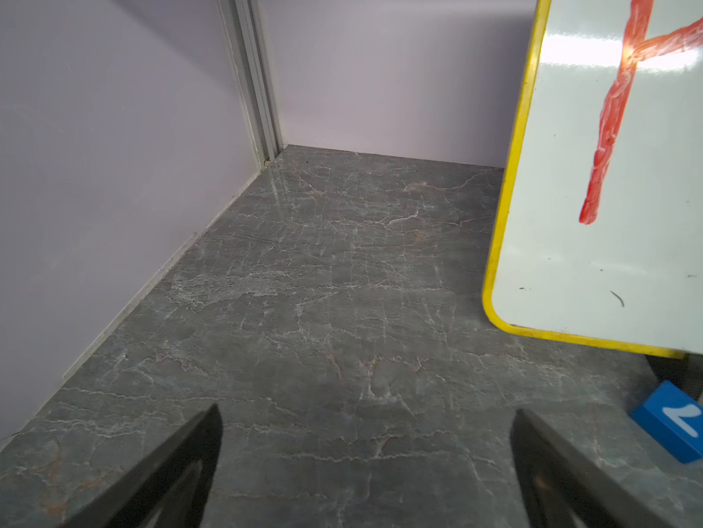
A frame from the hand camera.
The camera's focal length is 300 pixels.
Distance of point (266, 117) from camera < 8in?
nope

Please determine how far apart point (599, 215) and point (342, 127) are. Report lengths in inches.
about 14in

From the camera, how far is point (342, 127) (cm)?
about 43cm

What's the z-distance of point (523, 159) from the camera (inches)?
about 6in

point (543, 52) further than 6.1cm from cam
yep

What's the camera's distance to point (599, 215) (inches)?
about 6in

